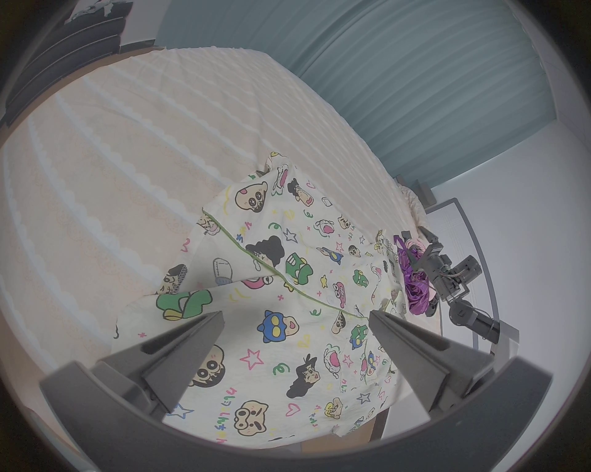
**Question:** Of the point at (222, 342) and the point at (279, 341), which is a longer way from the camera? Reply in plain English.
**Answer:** It would be the point at (279, 341).

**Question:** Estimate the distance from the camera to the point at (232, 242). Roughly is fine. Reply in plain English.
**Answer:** Somewhere near 193 mm.

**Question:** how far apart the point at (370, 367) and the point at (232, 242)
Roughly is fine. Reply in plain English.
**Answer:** Straight line: 361 mm.

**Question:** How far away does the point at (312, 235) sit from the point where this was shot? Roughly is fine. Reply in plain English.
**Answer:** Somewhere near 288 mm.

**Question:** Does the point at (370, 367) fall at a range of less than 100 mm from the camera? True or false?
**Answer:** false

